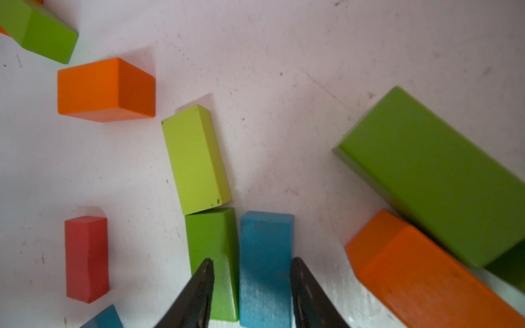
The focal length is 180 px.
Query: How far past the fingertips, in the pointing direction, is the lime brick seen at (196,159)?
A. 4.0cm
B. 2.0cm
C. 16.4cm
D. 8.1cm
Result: A
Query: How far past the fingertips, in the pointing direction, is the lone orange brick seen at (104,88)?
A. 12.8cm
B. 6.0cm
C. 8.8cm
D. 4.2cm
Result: B
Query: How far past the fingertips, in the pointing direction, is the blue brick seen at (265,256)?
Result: 0.8cm.
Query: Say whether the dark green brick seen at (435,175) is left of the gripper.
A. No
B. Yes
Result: A
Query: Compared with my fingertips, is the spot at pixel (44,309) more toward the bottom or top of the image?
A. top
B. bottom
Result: B
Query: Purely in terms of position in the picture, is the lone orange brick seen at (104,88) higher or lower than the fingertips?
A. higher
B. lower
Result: A
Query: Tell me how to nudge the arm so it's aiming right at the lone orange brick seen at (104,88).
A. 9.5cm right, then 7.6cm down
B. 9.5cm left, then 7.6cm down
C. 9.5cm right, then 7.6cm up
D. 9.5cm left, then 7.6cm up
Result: D
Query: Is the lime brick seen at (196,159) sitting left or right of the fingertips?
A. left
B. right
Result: A
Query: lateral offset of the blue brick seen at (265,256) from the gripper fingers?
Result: 0.6cm right.
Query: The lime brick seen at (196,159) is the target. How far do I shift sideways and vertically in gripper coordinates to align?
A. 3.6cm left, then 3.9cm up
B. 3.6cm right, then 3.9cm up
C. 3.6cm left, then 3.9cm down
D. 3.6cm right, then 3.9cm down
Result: A
